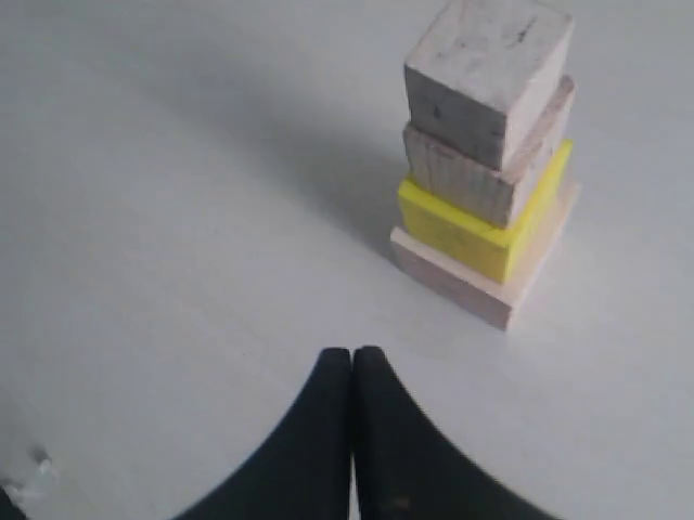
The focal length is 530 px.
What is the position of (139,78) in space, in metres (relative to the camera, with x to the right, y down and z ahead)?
(-0.196, -0.152, 0.512)

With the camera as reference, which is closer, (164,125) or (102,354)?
(102,354)

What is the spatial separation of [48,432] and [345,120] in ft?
1.119

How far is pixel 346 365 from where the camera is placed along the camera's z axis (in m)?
0.106

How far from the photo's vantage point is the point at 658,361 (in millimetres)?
335

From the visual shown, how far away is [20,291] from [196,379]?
0.630 feet

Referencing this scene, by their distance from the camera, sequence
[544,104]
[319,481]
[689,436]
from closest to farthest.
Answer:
[319,481] < [544,104] < [689,436]

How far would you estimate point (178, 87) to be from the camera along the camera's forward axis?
1.636 feet

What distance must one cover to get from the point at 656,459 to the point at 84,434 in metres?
0.395

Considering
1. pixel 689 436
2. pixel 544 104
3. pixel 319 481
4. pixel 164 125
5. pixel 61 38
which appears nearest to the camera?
pixel 319 481

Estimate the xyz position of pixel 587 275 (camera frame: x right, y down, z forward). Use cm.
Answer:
(16.3, 2.5, 36.2)

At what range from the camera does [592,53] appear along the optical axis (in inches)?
16.22

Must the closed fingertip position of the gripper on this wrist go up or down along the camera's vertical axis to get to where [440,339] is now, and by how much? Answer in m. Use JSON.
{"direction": "down", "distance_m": 0.037}

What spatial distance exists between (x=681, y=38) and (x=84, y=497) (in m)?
0.556

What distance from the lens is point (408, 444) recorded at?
3.08 inches

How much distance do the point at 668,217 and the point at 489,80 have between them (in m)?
0.260

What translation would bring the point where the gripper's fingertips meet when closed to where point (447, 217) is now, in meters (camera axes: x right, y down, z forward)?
(0.046, -0.043, 0.130)

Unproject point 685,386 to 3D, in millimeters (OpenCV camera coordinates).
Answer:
(207, 90, 327)

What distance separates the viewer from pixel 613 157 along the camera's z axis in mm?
384

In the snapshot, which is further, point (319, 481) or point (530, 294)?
point (530, 294)

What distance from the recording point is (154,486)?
0.385m

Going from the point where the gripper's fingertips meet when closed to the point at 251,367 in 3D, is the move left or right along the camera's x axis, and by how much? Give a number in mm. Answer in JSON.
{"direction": "left", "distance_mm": 71}

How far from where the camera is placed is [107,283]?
451 mm

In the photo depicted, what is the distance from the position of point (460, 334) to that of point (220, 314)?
0.600ft

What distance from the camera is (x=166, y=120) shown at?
490 millimetres

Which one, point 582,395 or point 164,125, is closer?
point 582,395

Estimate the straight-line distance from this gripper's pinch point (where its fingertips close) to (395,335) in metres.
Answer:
0.264
